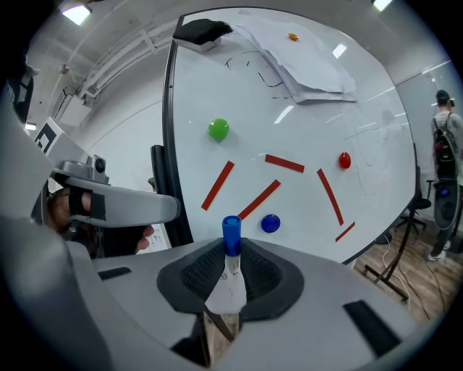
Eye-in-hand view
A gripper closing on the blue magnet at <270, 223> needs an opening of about 30 mm.
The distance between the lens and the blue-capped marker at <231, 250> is 102 mm.
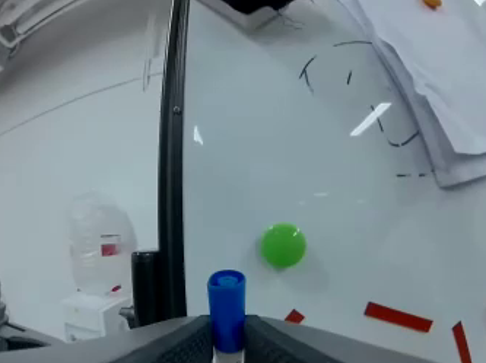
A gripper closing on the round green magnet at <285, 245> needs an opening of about 30 mm.
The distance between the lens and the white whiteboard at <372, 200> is 142 mm.
